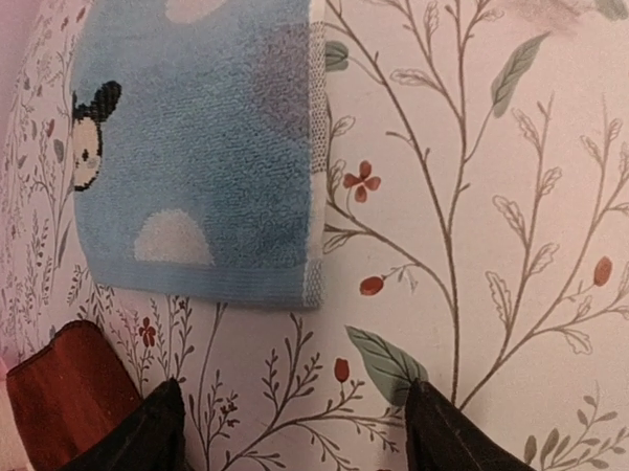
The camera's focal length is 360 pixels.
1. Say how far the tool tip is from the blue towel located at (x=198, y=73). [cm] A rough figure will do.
13 centimetres
